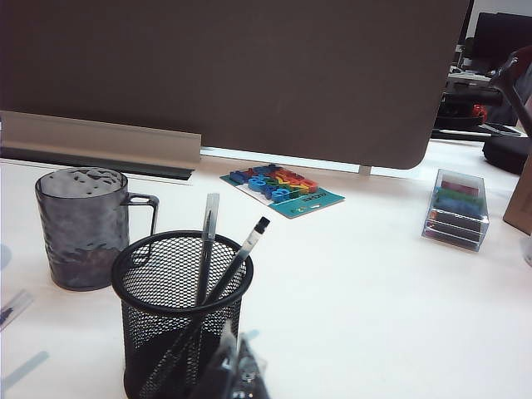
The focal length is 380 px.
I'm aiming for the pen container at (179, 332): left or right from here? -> left
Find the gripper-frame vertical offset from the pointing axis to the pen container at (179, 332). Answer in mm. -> 104mm down
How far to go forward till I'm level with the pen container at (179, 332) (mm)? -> approx. 87mm
